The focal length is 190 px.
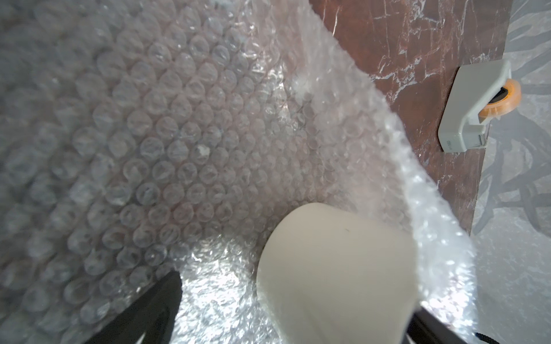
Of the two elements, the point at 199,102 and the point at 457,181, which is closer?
the point at 199,102

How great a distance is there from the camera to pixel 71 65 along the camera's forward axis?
71mm

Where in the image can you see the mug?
(337, 268)

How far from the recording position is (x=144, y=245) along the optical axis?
9.1cm

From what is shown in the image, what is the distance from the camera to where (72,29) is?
0.230 feet

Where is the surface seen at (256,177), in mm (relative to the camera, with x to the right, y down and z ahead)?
(-11, 4, 120)

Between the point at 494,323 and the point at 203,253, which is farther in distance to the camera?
the point at 494,323

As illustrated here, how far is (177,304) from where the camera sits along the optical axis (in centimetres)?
9.3

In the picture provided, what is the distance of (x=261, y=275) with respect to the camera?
0.382 ft

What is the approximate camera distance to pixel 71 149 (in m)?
0.074

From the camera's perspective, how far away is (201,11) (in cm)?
9.2

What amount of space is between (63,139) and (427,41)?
32.4 centimetres

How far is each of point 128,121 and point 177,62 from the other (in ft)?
0.110

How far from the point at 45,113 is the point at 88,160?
19 millimetres

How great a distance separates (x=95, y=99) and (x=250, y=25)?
8.1cm

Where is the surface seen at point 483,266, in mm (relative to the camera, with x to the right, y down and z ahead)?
(542, 231, 494)

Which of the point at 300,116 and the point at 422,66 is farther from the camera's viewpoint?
the point at 422,66

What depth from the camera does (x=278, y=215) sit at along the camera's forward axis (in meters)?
0.133
